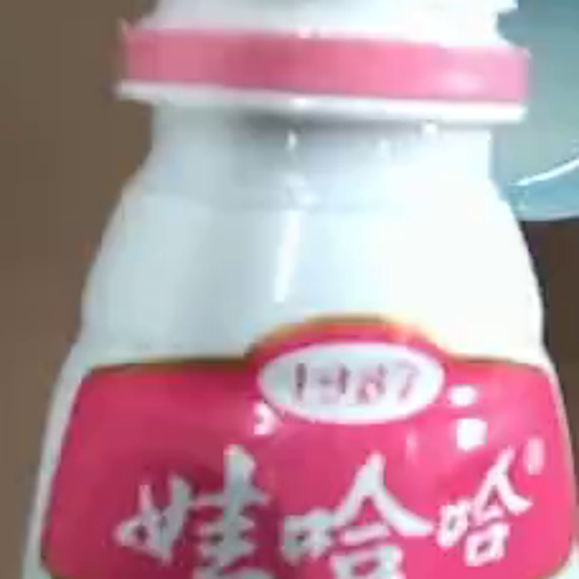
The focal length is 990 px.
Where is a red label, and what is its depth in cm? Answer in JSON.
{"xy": [311, 504], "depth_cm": 7.7}
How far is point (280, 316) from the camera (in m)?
0.081
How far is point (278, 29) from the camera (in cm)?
8.3
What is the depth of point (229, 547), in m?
0.077
